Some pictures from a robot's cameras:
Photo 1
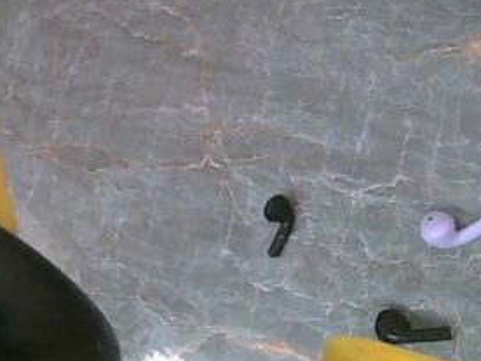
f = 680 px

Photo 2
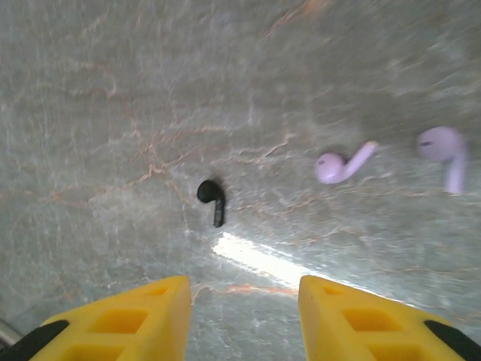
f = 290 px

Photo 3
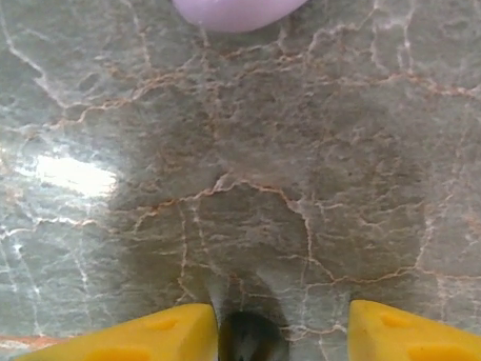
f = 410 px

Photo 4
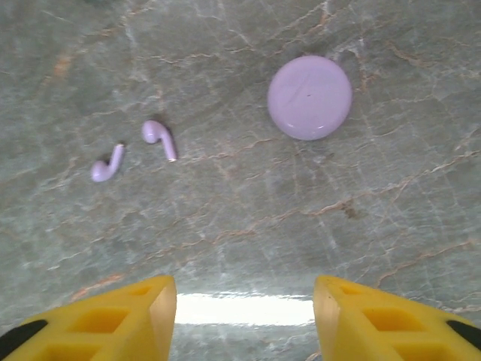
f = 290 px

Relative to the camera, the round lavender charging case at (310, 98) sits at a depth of 17 cm.
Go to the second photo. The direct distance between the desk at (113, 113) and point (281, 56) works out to 14 cm.
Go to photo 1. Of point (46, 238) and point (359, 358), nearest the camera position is point (359, 358).
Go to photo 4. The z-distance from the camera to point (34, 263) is 24 cm.
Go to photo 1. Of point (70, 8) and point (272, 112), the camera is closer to point (272, 112).
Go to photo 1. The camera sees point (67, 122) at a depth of 44 cm.
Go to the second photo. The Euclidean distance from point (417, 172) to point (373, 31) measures 7 cm.
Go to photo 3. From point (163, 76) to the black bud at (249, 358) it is 6 cm.
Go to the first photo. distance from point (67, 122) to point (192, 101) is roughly 10 cm
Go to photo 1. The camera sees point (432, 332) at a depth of 33 cm.
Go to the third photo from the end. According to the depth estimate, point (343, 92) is 15 cm from the camera.
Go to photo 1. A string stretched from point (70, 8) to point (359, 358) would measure 42 cm.
